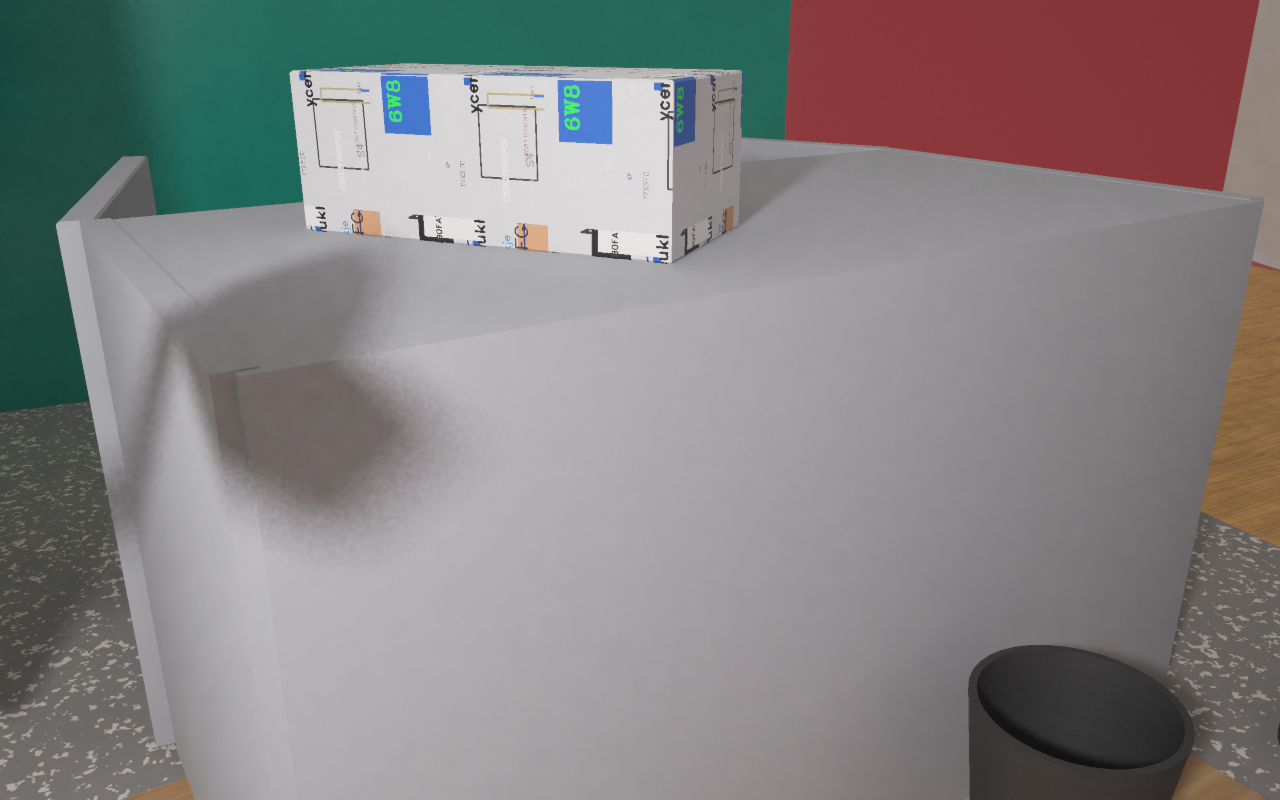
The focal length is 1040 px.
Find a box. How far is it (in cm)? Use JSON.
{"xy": [523, 156], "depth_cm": 34.3}
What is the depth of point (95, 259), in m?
0.381
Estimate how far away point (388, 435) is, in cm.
25.5
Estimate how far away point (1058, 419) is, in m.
0.415
